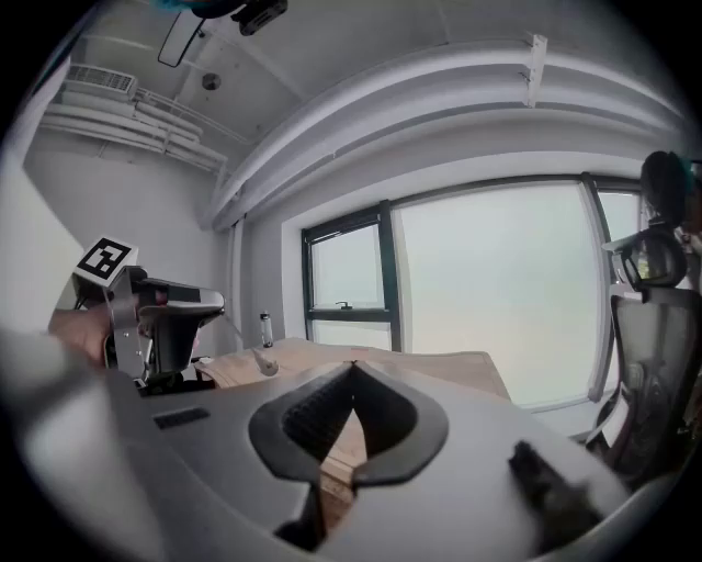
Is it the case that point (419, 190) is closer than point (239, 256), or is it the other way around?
point (419, 190)

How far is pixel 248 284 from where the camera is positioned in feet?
6.003

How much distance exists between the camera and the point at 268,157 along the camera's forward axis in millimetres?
901

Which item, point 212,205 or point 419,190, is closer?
point 419,190

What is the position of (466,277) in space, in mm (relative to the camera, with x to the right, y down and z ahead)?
(790, -25, 1026)

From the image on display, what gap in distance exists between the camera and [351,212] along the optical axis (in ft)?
4.749

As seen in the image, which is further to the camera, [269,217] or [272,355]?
[269,217]

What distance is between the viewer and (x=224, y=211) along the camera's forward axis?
5.357ft

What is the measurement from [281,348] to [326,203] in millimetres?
1144

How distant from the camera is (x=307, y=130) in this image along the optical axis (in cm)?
86.6

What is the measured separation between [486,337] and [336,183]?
5.196ft

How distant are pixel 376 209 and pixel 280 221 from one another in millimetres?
960

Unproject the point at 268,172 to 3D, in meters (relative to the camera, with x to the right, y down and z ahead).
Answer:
(-0.686, -0.869, 1.111)

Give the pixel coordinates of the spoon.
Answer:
(268, 368)

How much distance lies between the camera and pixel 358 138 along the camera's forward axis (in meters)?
0.831

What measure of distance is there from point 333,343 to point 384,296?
2.412ft

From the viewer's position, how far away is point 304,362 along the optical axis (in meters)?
0.806

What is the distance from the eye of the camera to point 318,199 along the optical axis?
1276 mm
